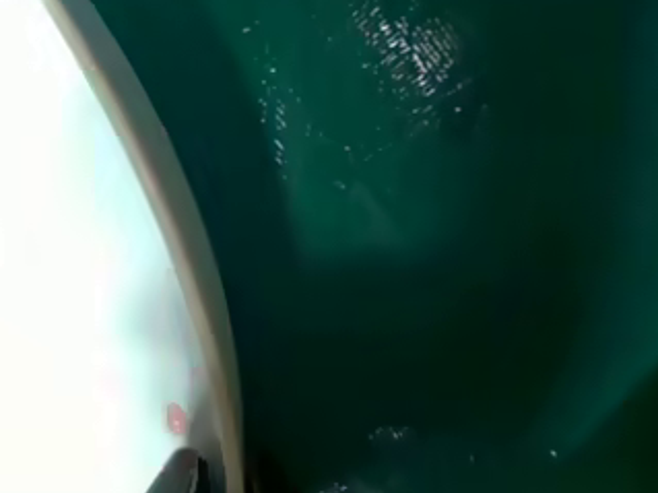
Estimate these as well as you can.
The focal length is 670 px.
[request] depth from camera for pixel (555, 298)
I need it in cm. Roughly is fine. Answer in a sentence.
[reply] The z-distance from the camera to pixel (555, 298) is 8cm.
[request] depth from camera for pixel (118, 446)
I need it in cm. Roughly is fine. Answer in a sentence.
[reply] The z-distance from the camera to pixel (118, 446) is 10cm.
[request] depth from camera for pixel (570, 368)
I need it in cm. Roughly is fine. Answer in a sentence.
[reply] The z-distance from the camera to pixel (570, 368) is 8cm.
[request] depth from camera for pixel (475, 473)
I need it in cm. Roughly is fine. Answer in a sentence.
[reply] The z-distance from the camera to pixel (475, 473) is 9cm.
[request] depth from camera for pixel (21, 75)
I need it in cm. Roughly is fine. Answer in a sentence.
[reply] The z-distance from the camera to pixel (21, 75) is 8cm.
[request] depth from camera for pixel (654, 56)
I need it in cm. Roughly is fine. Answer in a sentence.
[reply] The z-distance from the camera to pixel (654, 56) is 7cm.
